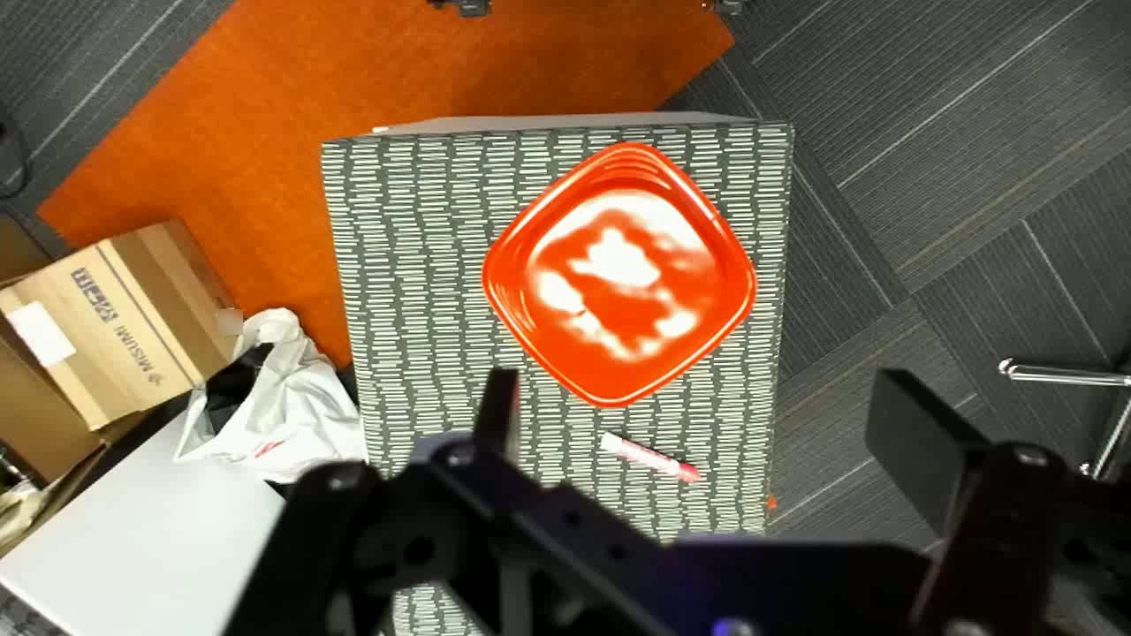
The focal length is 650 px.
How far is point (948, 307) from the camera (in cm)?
131.6
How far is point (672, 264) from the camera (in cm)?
67.4
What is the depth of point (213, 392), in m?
1.199
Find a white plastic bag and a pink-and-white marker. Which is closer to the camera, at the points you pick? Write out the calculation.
White plastic bag: at (292, 429), depth ≈ 118.5 cm
Pink-and-white marker: at (626, 449), depth ≈ 74.8 cm
Depths: 74.8 < 118.5
Answer: pink-and-white marker
